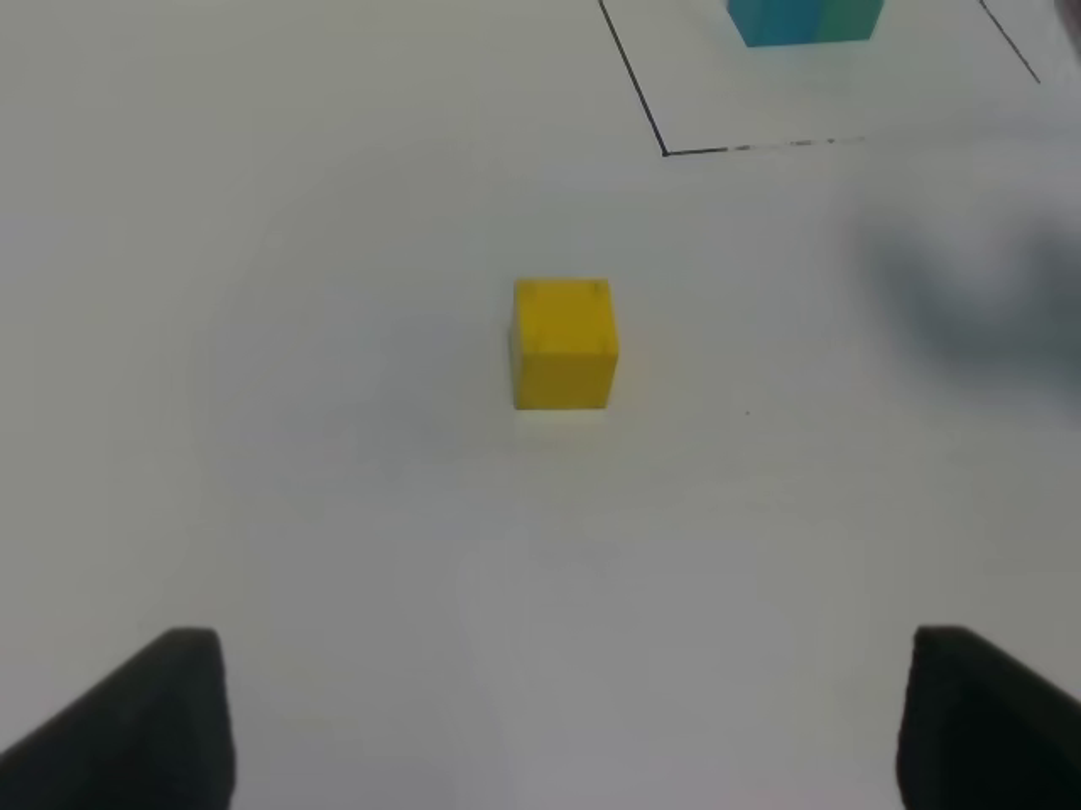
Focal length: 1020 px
gripper opening for the yellow cube @ [563, 343] (centimetres): 4
viewer distance to the yellow cube @ [563, 343] (centimetres): 41
